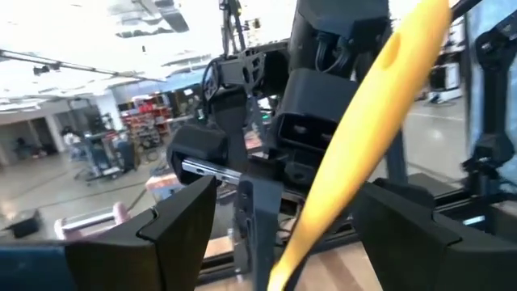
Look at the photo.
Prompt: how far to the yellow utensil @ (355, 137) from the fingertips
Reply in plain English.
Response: I'd put it at 0.04 meters.

